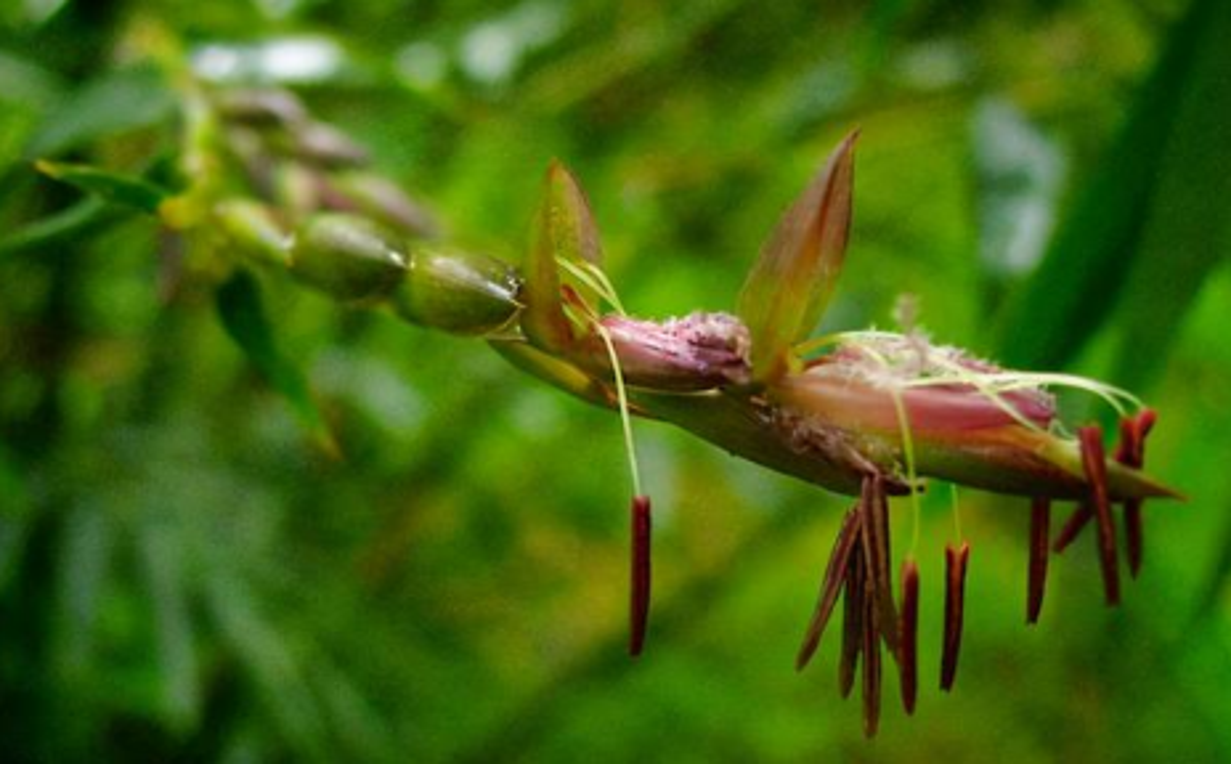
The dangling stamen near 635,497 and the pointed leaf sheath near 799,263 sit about 1.3 centimetres from each other.
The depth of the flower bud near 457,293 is 10.6 centimetres.
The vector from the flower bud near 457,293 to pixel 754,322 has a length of 1.6 centimetres.
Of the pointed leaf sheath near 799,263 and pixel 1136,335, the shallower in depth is the pointed leaf sheath near 799,263.
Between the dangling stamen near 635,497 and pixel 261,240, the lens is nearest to the dangling stamen near 635,497.
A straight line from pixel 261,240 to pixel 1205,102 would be 5.2 centimetres long.
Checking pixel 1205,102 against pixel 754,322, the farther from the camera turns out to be pixel 1205,102.
